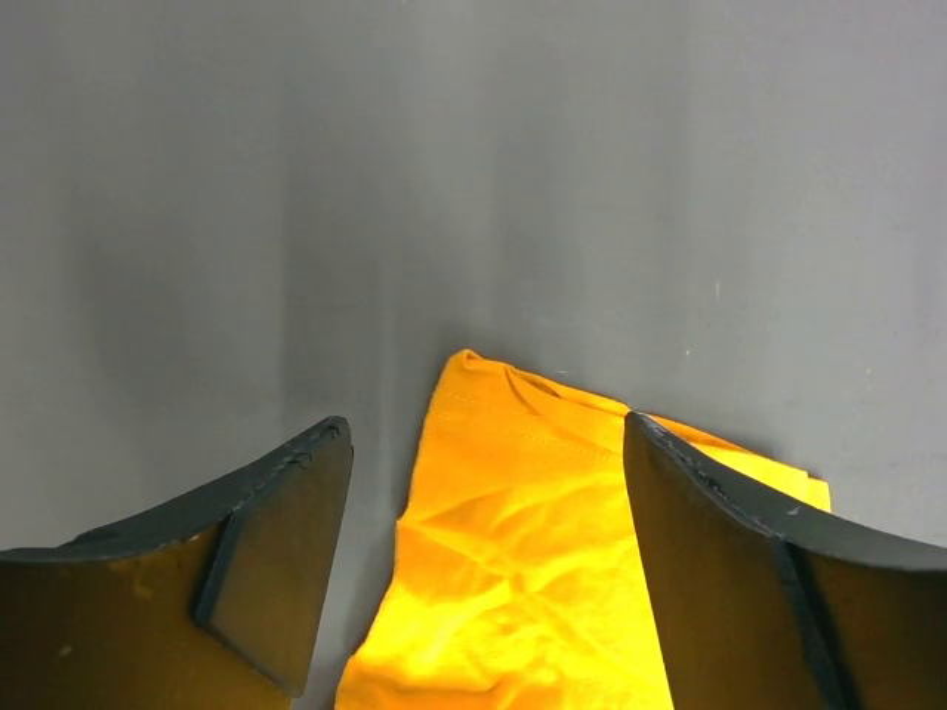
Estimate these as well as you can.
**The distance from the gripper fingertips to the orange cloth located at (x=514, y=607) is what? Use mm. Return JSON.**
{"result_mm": 64}

